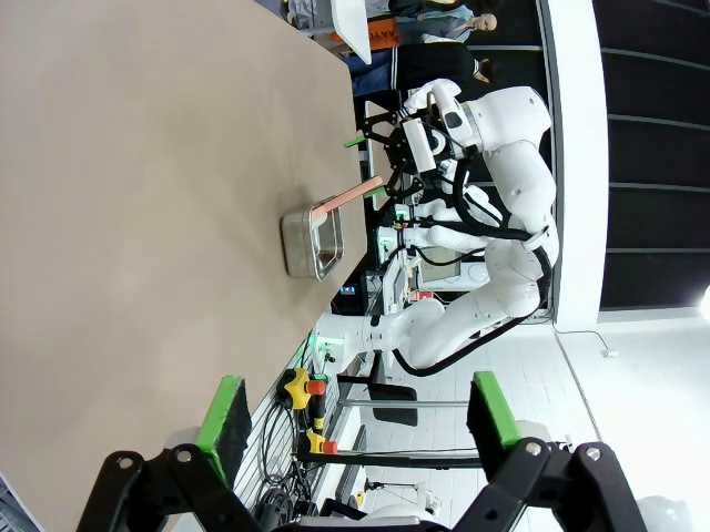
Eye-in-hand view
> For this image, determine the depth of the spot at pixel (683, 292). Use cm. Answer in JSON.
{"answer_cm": 372.8}
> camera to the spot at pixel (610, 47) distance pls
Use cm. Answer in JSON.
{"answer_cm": 314.6}
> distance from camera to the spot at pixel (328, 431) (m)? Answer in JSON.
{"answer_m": 1.299}
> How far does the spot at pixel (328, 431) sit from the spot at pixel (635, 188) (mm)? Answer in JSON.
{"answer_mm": 4147}
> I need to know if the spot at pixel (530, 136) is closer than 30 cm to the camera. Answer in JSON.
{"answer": false}
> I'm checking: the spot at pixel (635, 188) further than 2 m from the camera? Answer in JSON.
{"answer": true}
